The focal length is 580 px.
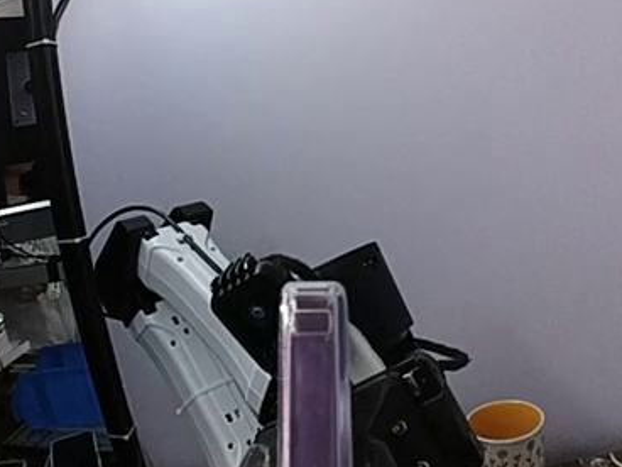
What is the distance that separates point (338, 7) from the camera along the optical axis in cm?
61.9

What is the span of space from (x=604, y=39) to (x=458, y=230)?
28.7 cm

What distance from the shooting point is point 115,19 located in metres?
0.648

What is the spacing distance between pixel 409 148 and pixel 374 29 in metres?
0.140

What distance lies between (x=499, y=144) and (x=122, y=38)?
18.44 inches

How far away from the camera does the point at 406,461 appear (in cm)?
24.6

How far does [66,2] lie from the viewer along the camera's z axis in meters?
0.649

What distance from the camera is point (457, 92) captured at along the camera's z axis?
2.054 feet

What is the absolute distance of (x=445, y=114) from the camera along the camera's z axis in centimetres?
63.3

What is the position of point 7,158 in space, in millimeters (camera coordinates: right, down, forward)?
(-457, -104, 785)

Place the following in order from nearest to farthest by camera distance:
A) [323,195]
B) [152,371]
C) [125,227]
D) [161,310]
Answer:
1. [125,227]
2. [161,310]
3. [323,195]
4. [152,371]

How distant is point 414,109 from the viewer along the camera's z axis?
0.636 metres

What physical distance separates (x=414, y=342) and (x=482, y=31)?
0.413 m

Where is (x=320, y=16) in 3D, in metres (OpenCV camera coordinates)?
(0.010, -0.245, 0.623)

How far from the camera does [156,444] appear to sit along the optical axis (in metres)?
0.774

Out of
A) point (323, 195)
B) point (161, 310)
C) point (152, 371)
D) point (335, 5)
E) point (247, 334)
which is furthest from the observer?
point (152, 371)

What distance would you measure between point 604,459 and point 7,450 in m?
0.903

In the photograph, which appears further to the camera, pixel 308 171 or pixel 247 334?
pixel 308 171

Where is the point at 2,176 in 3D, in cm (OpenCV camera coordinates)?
(-46.5, -7.6, 78.6)

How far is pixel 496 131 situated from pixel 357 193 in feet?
0.576

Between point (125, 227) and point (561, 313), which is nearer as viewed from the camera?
point (125, 227)

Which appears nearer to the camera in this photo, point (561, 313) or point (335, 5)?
point (335, 5)

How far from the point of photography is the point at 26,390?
894 mm
